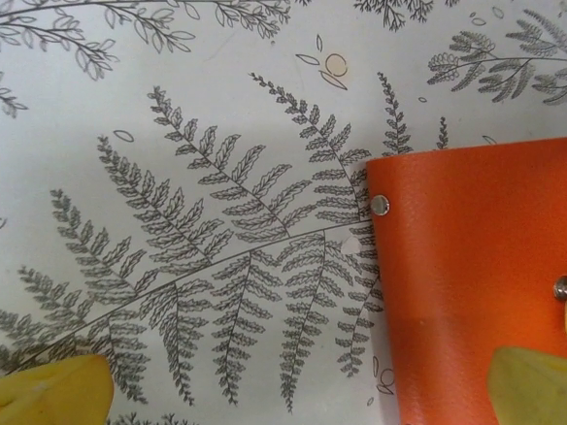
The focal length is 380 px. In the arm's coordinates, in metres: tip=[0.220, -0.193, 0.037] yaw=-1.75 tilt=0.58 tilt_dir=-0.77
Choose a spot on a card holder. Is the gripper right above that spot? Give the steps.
Card holder: at (481, 226)
Where the gripper would land: (272, 345)
Gap right in the picture ≈ 0.062 m
Gap up in the picture ≈ 0.035 m
Picture right, in the arm's axes = (cos(yaw), sin(yaw)) = (cos(-1.75), sin(-1.75)) = (-0.178, -0.984)
Picture up, in the arm's axes = (-sin(yaw), cos(yaw)) = (0.984, -0.178)
Move = gap right × picture right + gap up × picture up = 0.062 × (-0.178, -0.984) + 0.035 × (0.984, -0.178) = (0.023, -0.067) m
Target = tip + move = (0.220, -0.193) + (0.023, -0.067) = (0.243, -0.260) m
Distance to move = √(0.023² + (-0.067)²) = 0.071 m
Lined up (within 0.02 m)? 0.071 ≥ 0.02, so no
